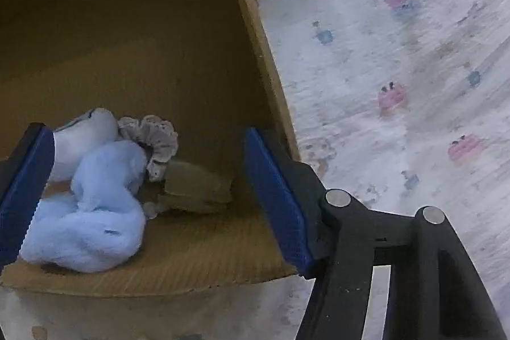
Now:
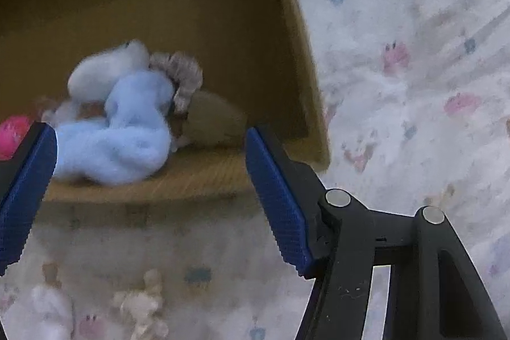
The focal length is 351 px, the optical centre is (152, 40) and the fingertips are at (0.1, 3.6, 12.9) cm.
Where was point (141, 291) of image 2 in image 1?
out of view
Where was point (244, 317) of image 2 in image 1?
out of view
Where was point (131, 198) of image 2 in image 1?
[102, 293]
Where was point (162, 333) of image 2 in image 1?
out of view
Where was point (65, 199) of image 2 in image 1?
[37, 289]
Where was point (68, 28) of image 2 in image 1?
[33, 85]
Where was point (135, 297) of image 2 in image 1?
out of view
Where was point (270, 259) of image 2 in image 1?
[261, 326]
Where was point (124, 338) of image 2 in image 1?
out of view
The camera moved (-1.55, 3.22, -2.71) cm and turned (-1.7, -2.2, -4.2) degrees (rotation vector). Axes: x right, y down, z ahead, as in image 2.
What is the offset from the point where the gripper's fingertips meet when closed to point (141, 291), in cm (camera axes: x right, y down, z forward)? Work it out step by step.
In image 1: out of view, so can't triangulate
Depth ≈ 17.5 cm
Right of the camera ≈ -0.7 cm
Down from the camera ≈ 15.5 cm
Offset = (right, down, depth) - fingertips = (-0.7, 15.5, 17.5) - (0.1, 3.6, 12.9) = (-0.8, 11.9, 4.6) cm
Is that point where the fingertips would close? no
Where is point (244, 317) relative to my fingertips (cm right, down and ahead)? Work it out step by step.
In image 1: out of view, so can't triangulate
Depth ≈ 16.0 cm
Right of the camera ≈ 5.7 cm
Down from the camera ≈ 17.1 cm
Offset = (right, down, depth) - fingertips = (5.7, 17.1, 16.0) - (0.1, 3.6, 12.9) = (5.6, 13.5, 3.1) cm
Is that point where the fingertips would close? no
